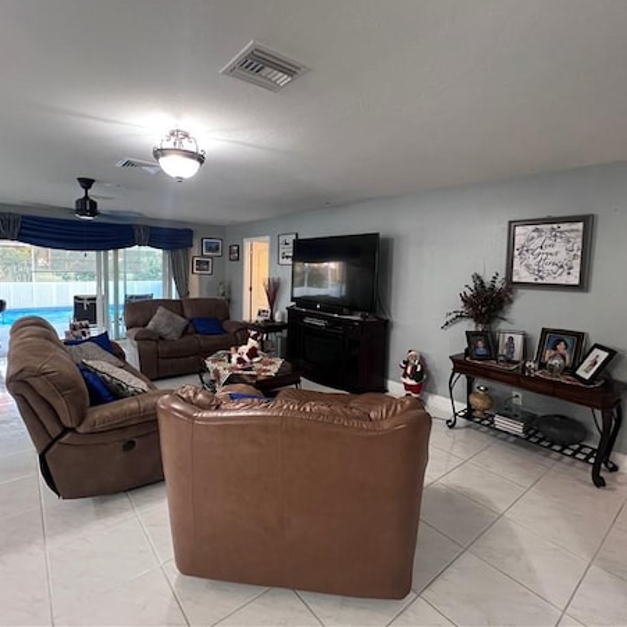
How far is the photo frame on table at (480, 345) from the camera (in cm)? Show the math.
Opposite edges: (480, 330), (480, 360)
Actual span: about 27.3 cm
Span in the image = 360 - 330 = 30 px
Focal length: about 360 px
Depth = focal length * actual span / span in the image = 360 * 27.3 / 30 = 327.6 cm
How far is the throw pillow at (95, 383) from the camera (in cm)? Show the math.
Opposite edges: (83, 365), (96, 405)
Actual span: about 27.5 cm
Span in the image = sqrt((96 - 83)^2 + (405 - 365)^2) = 42 px
Depth = focal length * actual span / span in the image = 360 * 27.5 / 42 = 235.7 cm
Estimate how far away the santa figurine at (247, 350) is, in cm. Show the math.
Opposite edges: (260, 336), (231, 365)
Actual span: about 37.6 cm
Span in the image = sqrt((260 - 231)^2 + (365 - 336)^2) = 41 px
Depth = focal length * actual span / span in the image = 360 * 37.6 / 41 = 330.1 cm
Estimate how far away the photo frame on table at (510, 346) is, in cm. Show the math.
Opposite edges: (512, 330), (512, 362)
Actual span: about 28.8 cm
Span in the image = 362 - 330 = 32 px
Depth = focal length * actual span / span in the image = 360 * 28.8 / 32 = 324.0 cm
